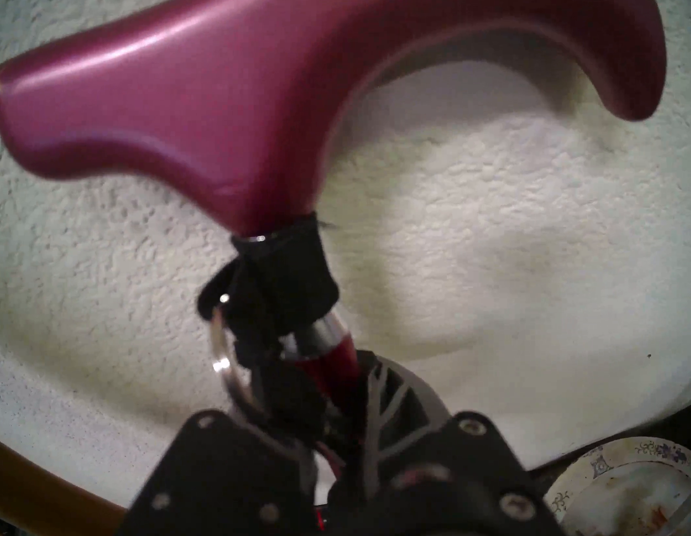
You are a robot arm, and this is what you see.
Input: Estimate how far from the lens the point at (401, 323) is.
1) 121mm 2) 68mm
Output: 1) 121mm
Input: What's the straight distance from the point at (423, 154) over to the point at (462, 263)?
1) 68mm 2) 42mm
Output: 2) 42mm
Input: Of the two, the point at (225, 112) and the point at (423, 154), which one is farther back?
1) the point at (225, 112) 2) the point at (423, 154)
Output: 2) the point at (423, 154)
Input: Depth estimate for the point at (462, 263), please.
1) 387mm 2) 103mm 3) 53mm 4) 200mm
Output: 2) 103mm
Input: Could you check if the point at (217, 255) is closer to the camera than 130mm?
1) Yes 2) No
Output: 1) Yes
